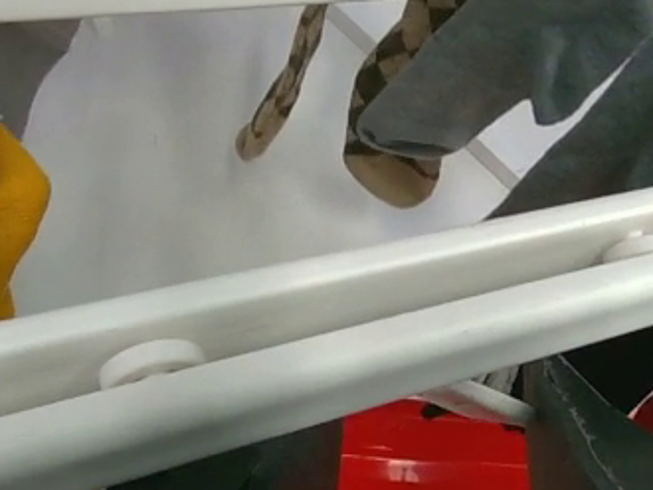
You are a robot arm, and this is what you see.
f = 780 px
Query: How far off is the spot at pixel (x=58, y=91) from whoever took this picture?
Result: 24.0 inches
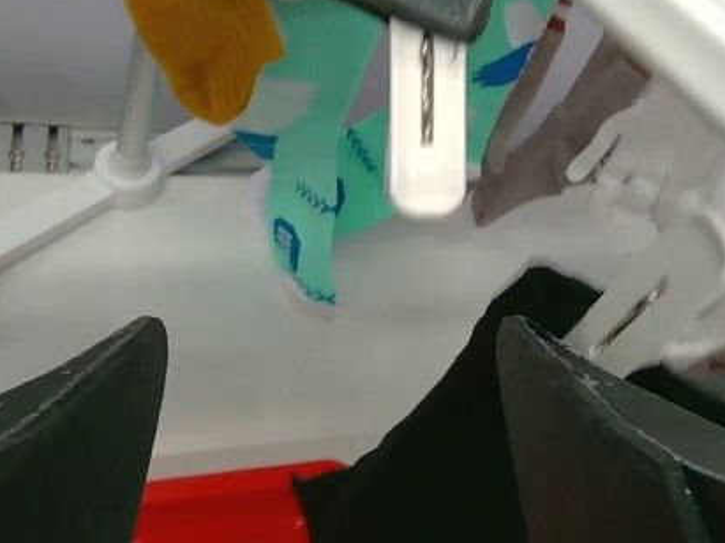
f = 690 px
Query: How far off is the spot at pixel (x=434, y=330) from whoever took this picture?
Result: 24.7 inches
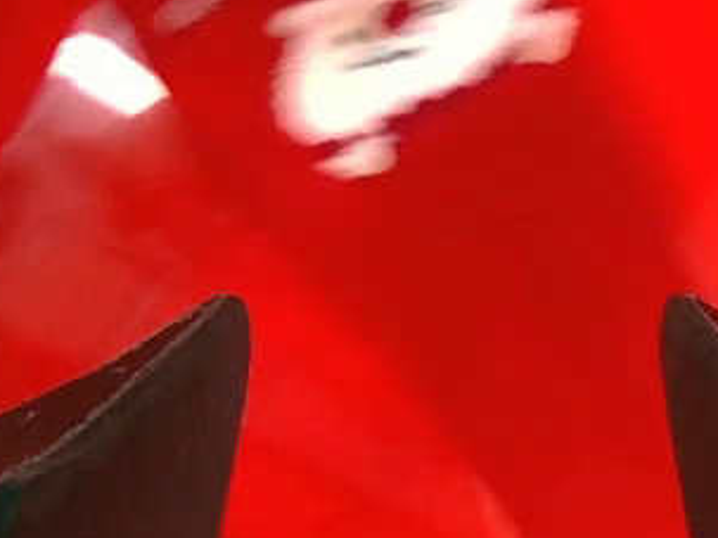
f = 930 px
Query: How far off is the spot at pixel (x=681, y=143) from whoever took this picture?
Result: 8.4 inches
